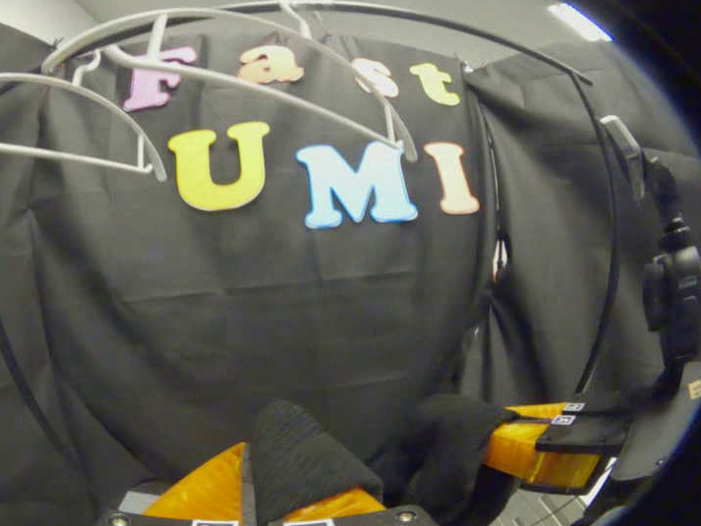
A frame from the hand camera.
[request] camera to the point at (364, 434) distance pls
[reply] 875 millimetres.
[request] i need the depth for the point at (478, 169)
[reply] 1008 millimetres.
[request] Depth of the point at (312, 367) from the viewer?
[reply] 870 millimetres.
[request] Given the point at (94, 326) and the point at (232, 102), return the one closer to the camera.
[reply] The point at (94, 326).
